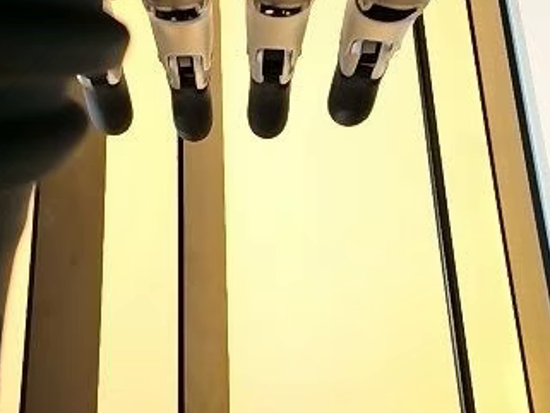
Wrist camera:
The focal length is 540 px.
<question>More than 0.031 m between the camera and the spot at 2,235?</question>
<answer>Yes.</answer>
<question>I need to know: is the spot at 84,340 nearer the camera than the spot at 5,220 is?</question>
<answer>No.</answer>
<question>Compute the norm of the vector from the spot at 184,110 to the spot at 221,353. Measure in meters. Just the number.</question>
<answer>0.502</answer>
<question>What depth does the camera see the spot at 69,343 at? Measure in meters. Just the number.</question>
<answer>0.653</answer>
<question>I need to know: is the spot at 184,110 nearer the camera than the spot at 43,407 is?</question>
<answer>Yes.</answer>
